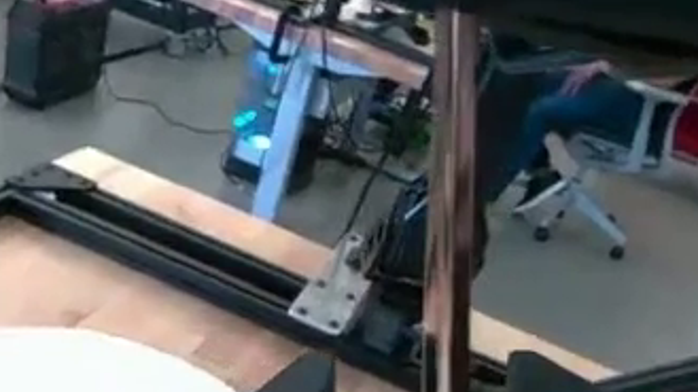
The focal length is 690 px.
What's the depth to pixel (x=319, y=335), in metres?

approximately 0.585 metres

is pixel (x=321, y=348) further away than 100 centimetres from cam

no

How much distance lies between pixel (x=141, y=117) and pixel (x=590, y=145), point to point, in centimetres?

approximately 197.4 centimetres

